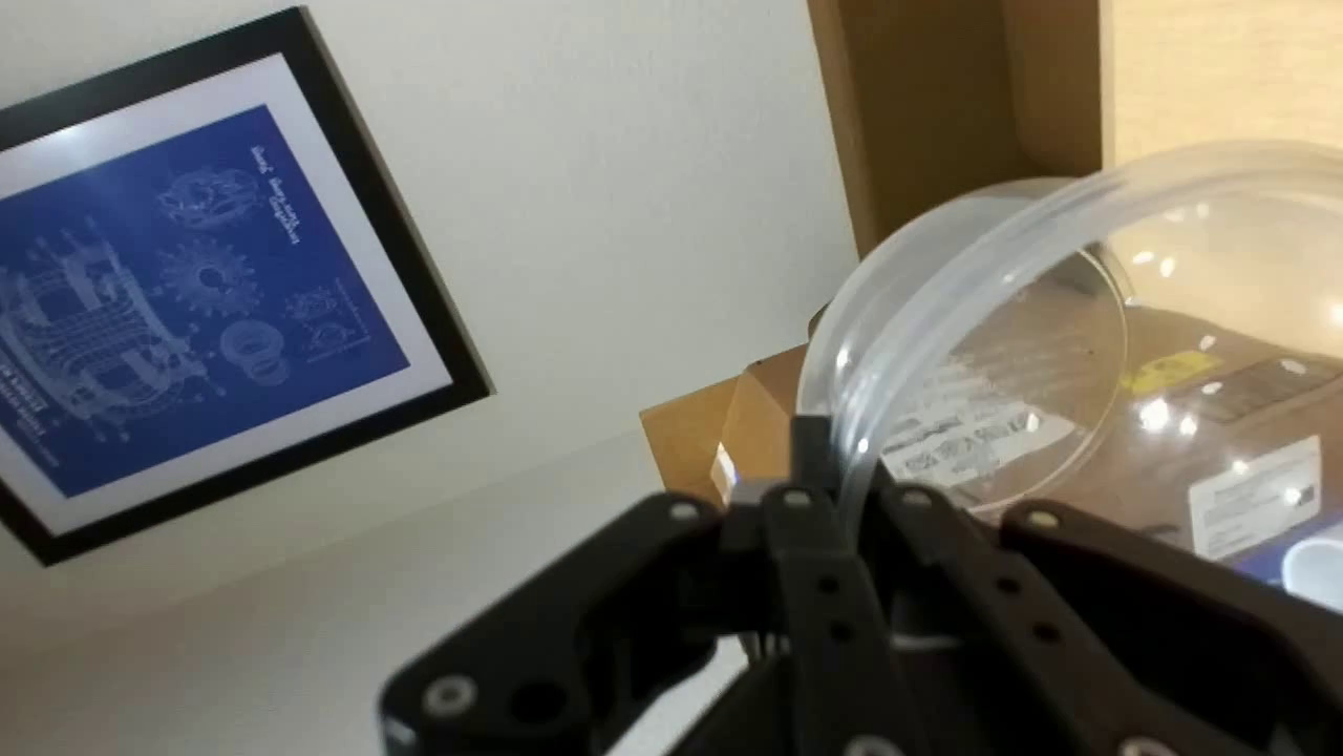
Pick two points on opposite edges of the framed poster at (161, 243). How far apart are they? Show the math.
True size: about 61.5 cm
Opposite edges: (98, 78), (255, 484)
Size in the image = sqrt((255 - 98)^2 + (484 - 78)^2) = 435 px
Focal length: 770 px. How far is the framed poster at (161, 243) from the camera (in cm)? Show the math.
Distance = focal length * true size / size in the image = 770 * 61.5 / 435 = 108.9 cm
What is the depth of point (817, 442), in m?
0.15
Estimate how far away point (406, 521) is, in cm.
130.5
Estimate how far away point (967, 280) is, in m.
0.13
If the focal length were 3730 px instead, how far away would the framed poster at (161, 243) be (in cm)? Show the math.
Distance = focal length * true size / size in the image = 3730 * 61.5 / 435 = 527.3 cm
